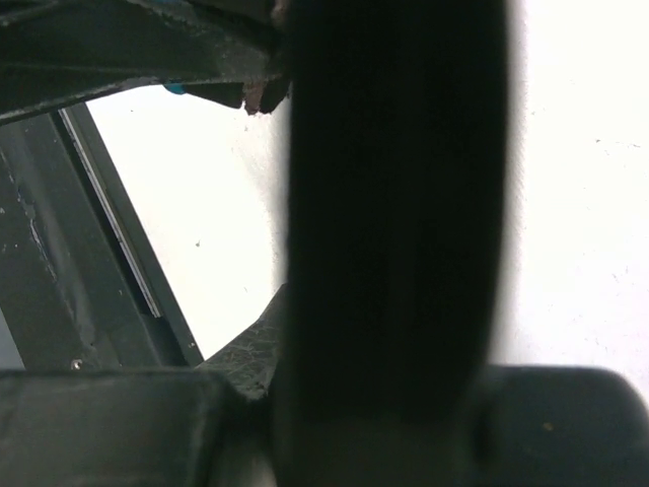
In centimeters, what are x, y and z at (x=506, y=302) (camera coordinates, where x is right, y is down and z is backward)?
(10.7, 3.5, -26.0)

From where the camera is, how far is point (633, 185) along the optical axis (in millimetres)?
241

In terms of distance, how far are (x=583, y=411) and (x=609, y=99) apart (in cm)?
26.9

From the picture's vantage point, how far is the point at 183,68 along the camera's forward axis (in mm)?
83

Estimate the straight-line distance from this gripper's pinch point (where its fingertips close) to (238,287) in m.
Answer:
0.17

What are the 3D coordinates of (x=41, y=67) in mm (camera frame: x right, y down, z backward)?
(-54, -34, -82)

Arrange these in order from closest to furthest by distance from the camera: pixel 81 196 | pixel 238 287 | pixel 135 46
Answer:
pixel 135 46, pixel 238 287, pixel 81 196

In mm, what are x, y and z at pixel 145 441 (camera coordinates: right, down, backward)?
(-13, 14, -30)

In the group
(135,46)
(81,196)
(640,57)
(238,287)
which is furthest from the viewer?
(81,196)

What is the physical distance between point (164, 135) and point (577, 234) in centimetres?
28.6

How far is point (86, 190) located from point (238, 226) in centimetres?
14.4

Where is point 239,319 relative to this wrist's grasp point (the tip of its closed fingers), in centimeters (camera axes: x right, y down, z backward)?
(-5.3, 3.6, -16.3)

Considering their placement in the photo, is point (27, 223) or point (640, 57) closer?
point (640, 57)

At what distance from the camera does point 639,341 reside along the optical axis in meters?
0.24

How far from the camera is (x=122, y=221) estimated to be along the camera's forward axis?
1.134 ft

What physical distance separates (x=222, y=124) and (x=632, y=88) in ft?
0.82

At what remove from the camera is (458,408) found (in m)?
0.03

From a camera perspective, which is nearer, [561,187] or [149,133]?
[561,187]

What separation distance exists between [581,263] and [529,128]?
82 mm

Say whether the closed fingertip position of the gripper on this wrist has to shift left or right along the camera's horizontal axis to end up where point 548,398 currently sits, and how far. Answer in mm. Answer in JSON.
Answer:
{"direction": "right", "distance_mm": 24}

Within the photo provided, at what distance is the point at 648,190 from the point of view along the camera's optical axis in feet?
0.78

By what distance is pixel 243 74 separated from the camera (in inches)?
3.35

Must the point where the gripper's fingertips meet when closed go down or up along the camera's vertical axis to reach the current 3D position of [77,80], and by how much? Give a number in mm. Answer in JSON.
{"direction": "up", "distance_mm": 50}

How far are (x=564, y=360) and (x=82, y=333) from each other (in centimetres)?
34.9

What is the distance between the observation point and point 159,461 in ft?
0.11

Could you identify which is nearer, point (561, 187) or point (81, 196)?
point (561, 187)

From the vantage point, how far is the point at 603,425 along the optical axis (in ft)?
0.10
